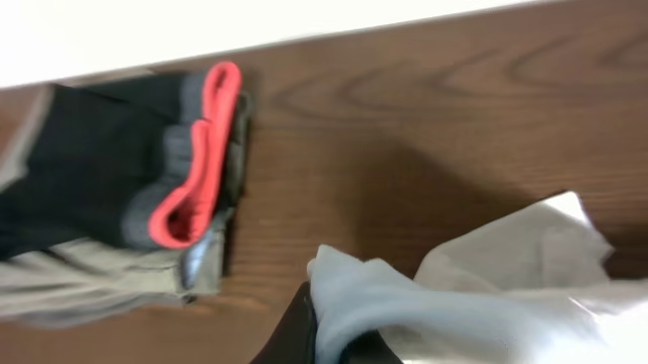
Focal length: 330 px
Q: What depth would a depth sensor at the camera report for the spot at (599, 76)?
A: 0.37 m
Q: Depth estimate for the spot at (507, 110), please.
A: 0.37 m
Q: Report the depth value at the spot at (542, 43).
A: 0.40 m
Q: what is distance of the spot at (342, 66) to the camera
A: 0.43 m
